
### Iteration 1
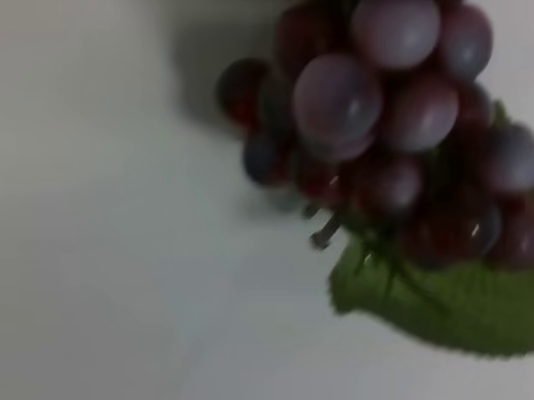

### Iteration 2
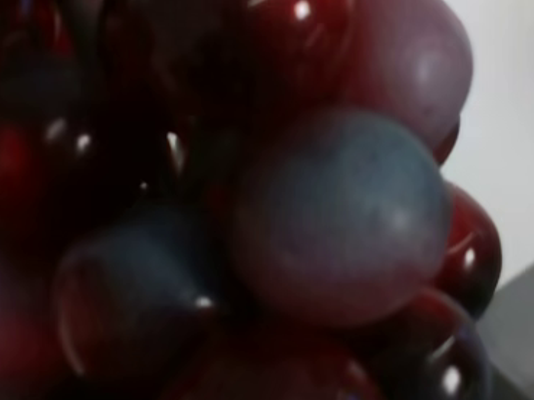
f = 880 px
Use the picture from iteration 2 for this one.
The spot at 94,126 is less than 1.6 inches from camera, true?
nope
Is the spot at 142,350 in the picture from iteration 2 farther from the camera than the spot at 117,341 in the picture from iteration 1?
nope

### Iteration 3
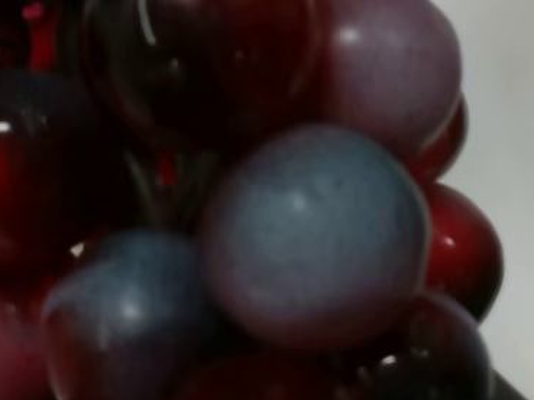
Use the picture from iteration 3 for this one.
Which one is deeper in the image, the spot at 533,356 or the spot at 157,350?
the spot at 533,356
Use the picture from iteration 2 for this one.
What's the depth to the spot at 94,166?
about 3 inches
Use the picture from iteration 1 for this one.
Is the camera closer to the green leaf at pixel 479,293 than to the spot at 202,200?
yep
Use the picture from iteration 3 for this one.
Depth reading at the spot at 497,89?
about 14 inches
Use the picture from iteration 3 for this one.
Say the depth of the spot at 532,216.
about 14 inches
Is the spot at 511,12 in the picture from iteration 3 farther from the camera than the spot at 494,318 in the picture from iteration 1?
yep
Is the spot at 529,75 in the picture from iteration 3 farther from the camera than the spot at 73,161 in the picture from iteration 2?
yep
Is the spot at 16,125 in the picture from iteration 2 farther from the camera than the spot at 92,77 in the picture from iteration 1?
nope
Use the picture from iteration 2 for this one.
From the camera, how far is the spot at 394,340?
about 3 inches
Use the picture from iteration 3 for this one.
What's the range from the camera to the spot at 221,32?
about 3 inches
